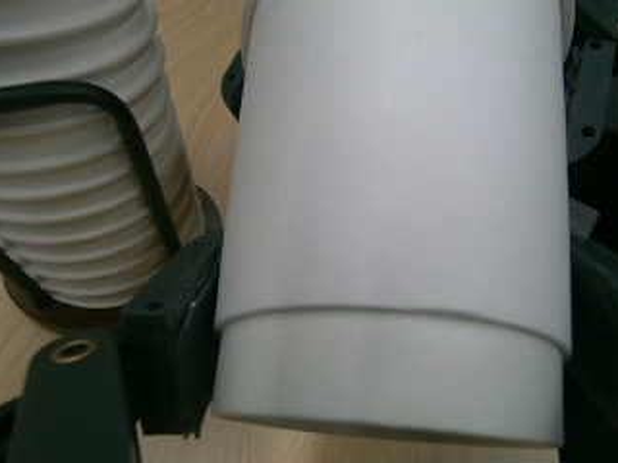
Work out whether the spot at (x=323, y=435) or the cup at (x=396, y=193) is the more distant one. Format: JSON
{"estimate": "spot at (x=323, y=435)"}

I need to know if the spot at (x=491, y=149) is closer than 5 centimeters to the camera. Format: JSON
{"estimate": false}

Distance of the spot at (x=410, y=365) from camera < 7.6 centimeters? Format: JSON
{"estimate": true}

Camera-to-spot at (x=528, y=390) range? (Unit: centimetres) Format: JSON
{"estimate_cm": 5.8}

From this vantage point, how far off is the spot at (x=234, y=319)? (Unit: centimetres) Format: JSON
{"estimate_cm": 7.0}

